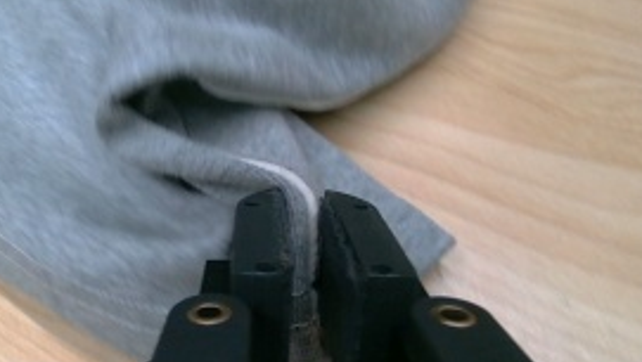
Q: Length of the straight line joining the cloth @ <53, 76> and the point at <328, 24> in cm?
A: 9.2
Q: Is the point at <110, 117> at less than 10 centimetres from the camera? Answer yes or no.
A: no
